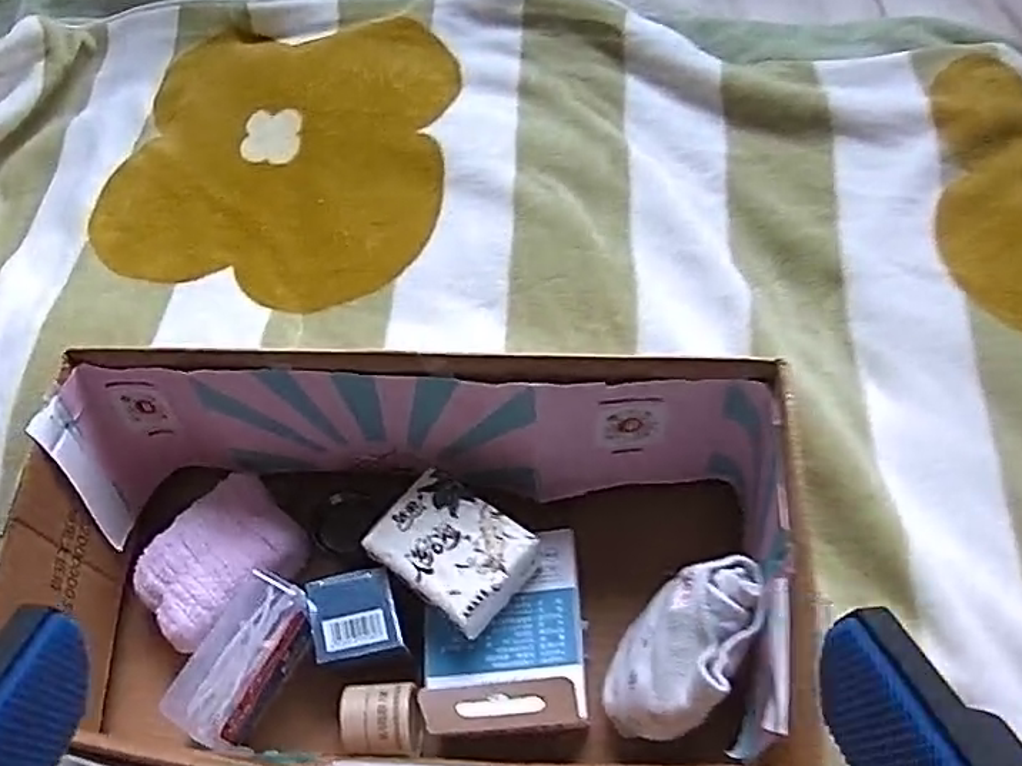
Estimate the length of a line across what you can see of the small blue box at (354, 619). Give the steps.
Actual size ≈ 3.9 cm
Edges: (346, 574), (363, 662)
Size in the image = √((363 - 346)² + (662 - 574)²) = 90 px
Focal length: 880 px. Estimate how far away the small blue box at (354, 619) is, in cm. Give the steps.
Distance = focal length × actual size / size in the image = 880 × 3.9 / 90 = 38.1 cm
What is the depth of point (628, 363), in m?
0.34
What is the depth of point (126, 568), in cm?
40.5
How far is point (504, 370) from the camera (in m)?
0.34
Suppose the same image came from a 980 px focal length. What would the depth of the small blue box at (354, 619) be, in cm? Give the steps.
Distance = focal length × actual size / size in the image = 980 × 3.9 / 90 = 42.5 cm
